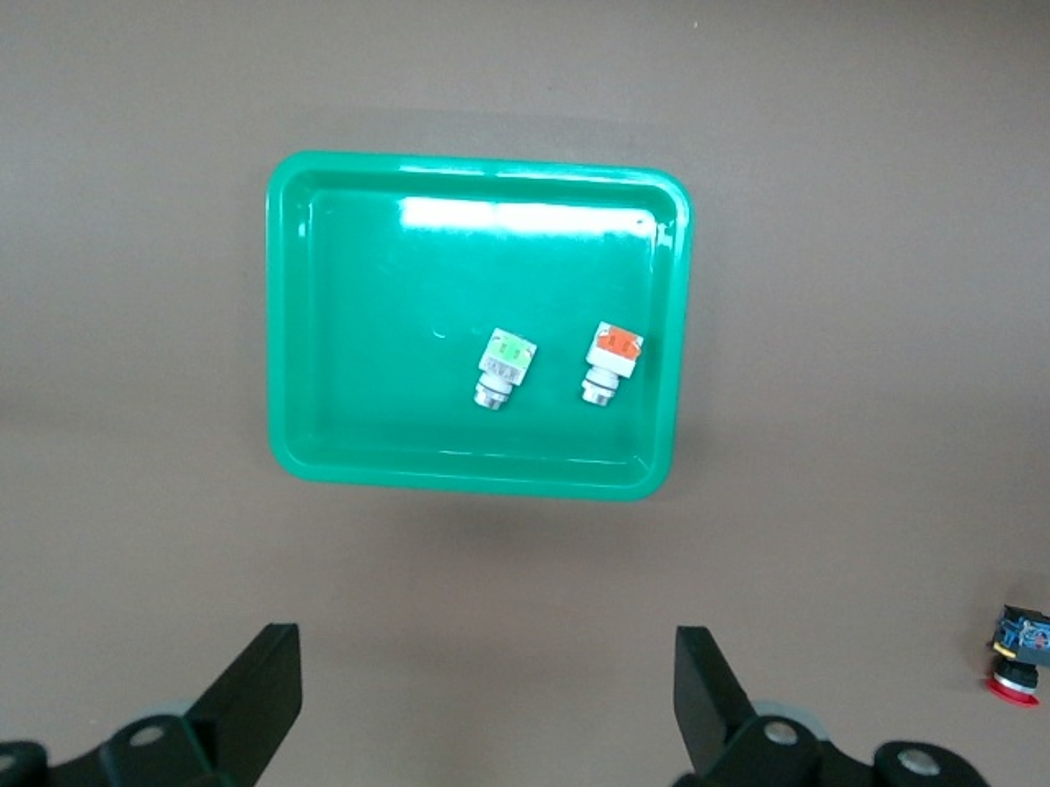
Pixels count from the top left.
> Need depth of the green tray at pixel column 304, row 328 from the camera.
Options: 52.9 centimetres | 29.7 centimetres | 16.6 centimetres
52.9 centimetres
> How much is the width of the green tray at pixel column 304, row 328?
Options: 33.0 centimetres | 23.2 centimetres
33.0 centimetres
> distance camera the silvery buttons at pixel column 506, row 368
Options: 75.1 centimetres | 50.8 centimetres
50.8 centimetres
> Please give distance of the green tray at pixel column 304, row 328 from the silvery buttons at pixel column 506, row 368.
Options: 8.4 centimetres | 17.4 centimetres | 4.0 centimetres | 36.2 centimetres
17.4 centimetres
